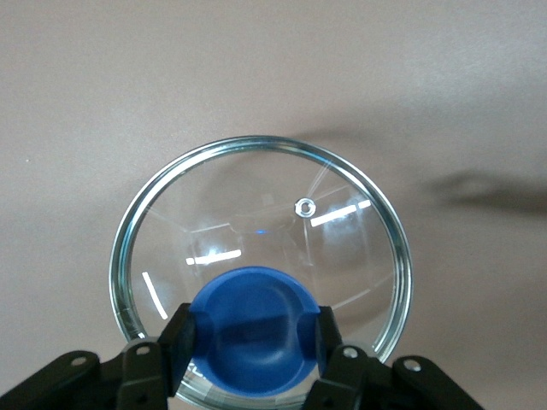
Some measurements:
Q1. Give me the depth of the lid at (x=256, y=205).
A1. 282 mm

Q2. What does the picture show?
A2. A black gripper is at the blue knob of a round, clear glass lid with a metal rim, above a plain greyish surface.

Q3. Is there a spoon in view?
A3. No, there is no spoon in view.

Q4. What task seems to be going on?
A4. The gripper seems to be picking up or putting down a glass lid by its knob.

Q5. What's the spatial distance between the lid at (x=256, y=205) and pixel (x=389, y=44)?
A5. 167 mm

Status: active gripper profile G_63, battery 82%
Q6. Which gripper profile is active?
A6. The active gripper profile is G_63.

